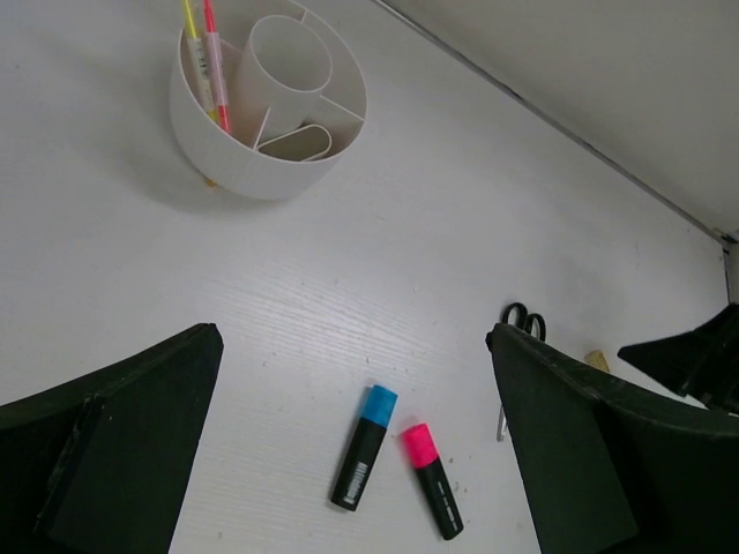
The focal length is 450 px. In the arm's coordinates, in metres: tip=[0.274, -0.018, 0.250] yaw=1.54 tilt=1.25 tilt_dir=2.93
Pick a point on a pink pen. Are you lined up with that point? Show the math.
Pink pen: pixel (211, 35)
Going straight down, the gripper lands at: (217, 390)
Error right in the picture ≈ -0.048 m
Error up in the picture ≈ 0.232 m
Picture right, in the arm's axes = (cos(yaw), sin(yaw)) = (cos(1.54), sin(1.54)) = (0.031, 1.000)
Picture up, in the arm's axes = (-sin(yaw), cos(yaw)) = (-1.000, 0.031)
Move = error right * picture right + error up * picture up = -0.048 * (0.031, 1.000) + 0.232 * (-1.000, 0.031) = (-0.233, -0.041) m
Goal = tip + move = (0.274, -0.018) + (-0.233, -0.041) = (0.041, -0.059) m
Length of the move = sqrt((-0.233)^2 + (-0.041)^2) = 0.237 m
Lined up (within 0.02 m)? 0.237 >= 0.02, so no
